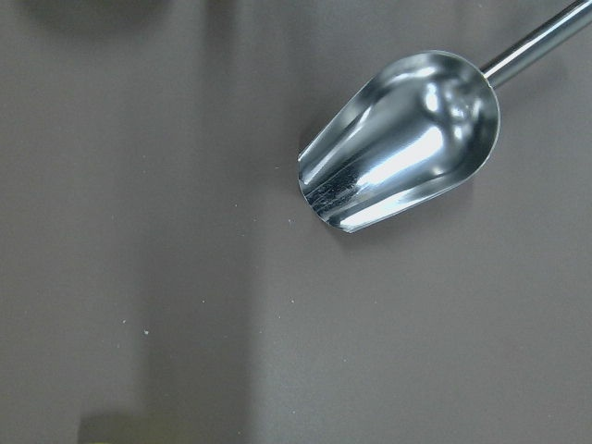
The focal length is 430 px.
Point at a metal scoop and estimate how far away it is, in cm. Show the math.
Position in the image: (416, 133)
Edge pixels: (425, 53), (481, 165)
Apparent span = √((481 − 425)² + (165 − 53)²) = 125 px
True span ≈ 8.8 cm
Depth = focal length × true span ÷ apparent span = 430 × 8.8 ÷ 125 = 30.3 cm
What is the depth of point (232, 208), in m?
0.34
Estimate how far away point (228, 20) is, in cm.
33.4
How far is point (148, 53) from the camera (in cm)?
33.6
